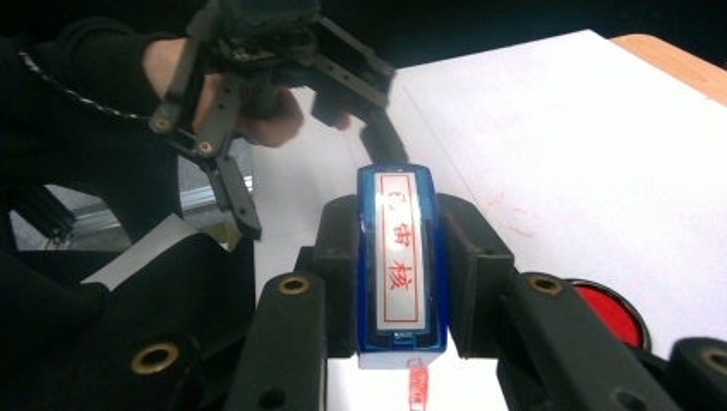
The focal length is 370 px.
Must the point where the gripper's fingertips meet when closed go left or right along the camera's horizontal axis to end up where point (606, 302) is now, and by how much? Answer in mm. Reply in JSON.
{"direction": "right", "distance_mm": 152}

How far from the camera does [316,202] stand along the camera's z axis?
1.155ft

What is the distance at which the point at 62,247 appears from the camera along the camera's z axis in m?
1.340

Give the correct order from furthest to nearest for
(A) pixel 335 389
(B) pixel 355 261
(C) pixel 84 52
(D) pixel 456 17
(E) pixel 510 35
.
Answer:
(E) pixel 510 35 > (D) pixel 456 17 > (C) pixel 84 52 > (A) pixel 335 389 > (B) pixel 355 261

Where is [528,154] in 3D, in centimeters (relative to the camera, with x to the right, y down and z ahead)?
(16.5, -5.1, 36.7)

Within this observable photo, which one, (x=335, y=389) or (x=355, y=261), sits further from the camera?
(x=335, y=389)

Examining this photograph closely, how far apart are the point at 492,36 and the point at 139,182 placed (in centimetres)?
58.1

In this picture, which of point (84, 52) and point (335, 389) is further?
point (84, 52)

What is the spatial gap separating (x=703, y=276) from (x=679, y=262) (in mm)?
15

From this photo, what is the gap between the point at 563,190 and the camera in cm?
33.0

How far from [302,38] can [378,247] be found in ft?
0.503

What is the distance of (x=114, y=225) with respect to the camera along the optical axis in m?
1.399

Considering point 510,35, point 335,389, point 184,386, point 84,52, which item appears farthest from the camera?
point 510,35

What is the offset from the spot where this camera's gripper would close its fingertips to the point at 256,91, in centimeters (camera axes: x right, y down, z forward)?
(-6.9, -7.4, 10.0)

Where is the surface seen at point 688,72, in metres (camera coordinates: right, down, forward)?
(0.402, -0.164, 0.455)

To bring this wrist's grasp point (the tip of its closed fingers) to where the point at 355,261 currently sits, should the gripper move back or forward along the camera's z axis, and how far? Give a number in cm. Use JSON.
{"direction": "back", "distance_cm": 3.3}

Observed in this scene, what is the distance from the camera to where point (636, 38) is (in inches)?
20.64

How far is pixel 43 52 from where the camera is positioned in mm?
270

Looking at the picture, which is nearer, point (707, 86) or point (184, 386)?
point (184, 386)

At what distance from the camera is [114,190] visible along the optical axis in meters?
0.400

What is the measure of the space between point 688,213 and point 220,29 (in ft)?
1.212

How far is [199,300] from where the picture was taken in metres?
0.314

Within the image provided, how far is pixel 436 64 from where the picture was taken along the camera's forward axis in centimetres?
50.3

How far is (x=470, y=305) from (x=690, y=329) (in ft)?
0.836

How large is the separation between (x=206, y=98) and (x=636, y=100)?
1.454ft

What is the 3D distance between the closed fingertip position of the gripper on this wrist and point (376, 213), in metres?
0.020

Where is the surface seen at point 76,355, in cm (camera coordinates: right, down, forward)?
(-22.0, 11.5, 28.4)
